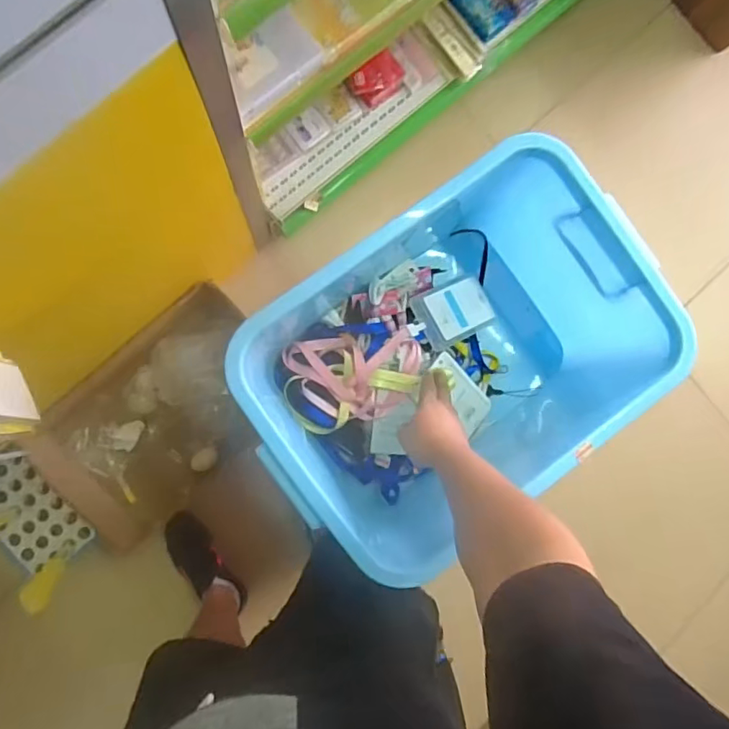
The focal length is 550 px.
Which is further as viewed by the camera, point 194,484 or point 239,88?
point 194,484

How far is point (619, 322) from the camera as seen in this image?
2.342 ft

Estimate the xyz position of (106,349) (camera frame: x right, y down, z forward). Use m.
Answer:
(-0.494, -0.029, 1.043)

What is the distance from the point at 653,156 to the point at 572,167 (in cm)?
119.9

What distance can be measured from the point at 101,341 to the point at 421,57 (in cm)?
88.1

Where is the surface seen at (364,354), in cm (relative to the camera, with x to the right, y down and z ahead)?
(0.0, -1.4, 78.3)

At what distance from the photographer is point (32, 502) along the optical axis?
1097mm

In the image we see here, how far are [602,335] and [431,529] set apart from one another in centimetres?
35.8

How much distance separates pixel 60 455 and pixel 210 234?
59.5 cm

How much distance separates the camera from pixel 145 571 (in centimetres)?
174.5

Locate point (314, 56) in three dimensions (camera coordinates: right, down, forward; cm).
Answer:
(-7.3, -45.2, 80.0)

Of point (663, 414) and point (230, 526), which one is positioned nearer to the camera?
point (230, 526)

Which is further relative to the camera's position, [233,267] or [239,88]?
[233,267]

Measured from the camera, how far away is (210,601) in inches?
42.70

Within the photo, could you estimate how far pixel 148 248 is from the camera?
98.1cm

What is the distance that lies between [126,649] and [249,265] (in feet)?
4.587

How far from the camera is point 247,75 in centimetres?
80.1

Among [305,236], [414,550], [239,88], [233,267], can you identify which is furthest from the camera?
[305,236]

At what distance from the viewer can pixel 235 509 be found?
4.168ft

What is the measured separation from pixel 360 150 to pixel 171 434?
2.505 ft

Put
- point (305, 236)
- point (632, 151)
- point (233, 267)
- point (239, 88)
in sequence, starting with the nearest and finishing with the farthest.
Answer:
1. point (239, 88)
2. point (233, 267)
3. point (305, 236)
4. point (632, 151)

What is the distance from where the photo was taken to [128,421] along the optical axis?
4.126 ft

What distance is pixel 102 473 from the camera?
122.8 cm
